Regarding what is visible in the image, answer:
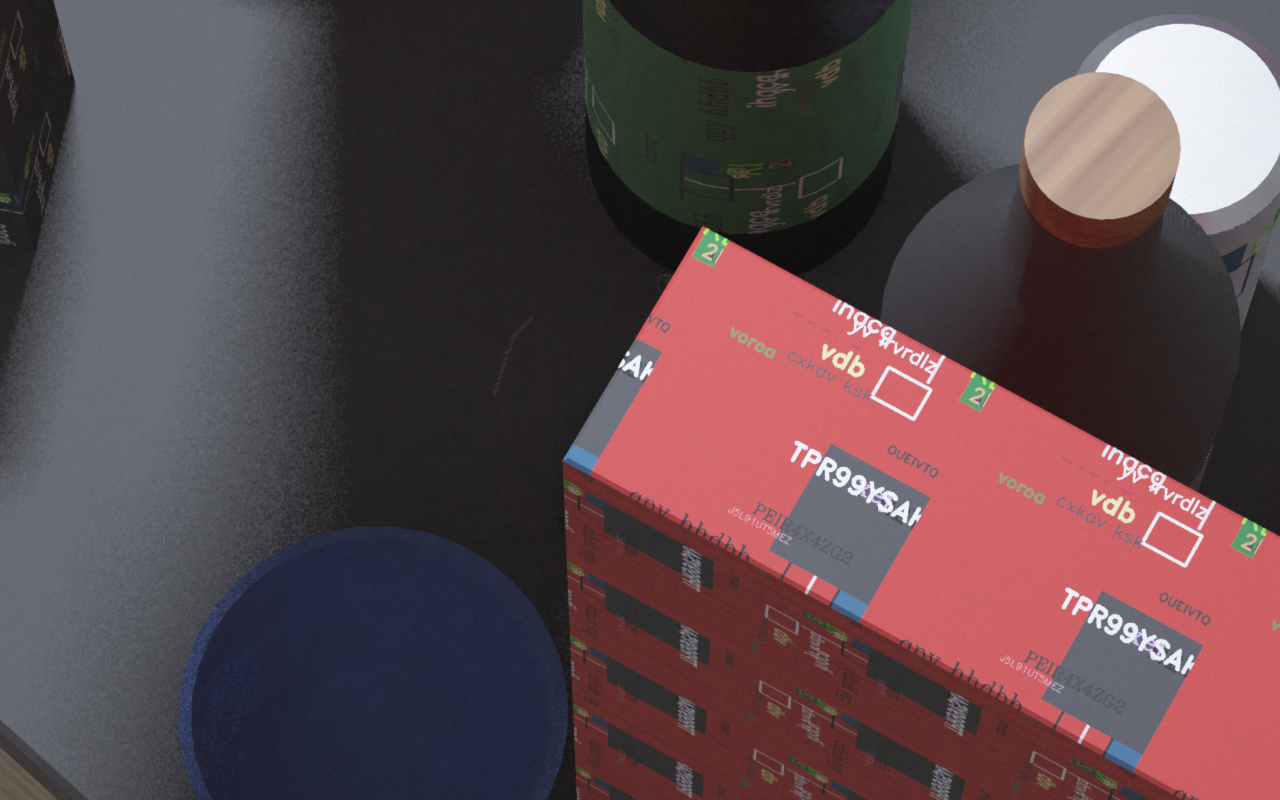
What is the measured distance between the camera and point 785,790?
47.42 inches

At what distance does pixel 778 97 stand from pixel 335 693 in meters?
0.195

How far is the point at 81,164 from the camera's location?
1426mm

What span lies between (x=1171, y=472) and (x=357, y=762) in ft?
0.831

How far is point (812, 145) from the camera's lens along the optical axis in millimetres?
1328

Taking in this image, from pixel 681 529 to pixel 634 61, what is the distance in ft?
0.833

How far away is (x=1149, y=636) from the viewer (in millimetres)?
1053

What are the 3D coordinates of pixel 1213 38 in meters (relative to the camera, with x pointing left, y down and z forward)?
(-0.128, -0.081, 1.293)

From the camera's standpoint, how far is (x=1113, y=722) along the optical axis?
1.048 metres

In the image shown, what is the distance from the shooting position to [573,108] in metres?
1.430

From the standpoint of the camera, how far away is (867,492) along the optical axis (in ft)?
3.481

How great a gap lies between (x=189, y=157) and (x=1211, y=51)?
275 millimetres

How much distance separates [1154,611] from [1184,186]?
0.805 feet

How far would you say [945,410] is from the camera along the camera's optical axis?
3.496 ft

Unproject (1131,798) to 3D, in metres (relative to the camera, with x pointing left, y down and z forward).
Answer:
(-0.090, 0.073, 1.063)

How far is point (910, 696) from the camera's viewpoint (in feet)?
3.549

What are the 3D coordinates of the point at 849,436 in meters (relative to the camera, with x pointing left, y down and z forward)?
(-0.039, 0.007, 1.064)

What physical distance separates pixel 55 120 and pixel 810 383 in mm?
392
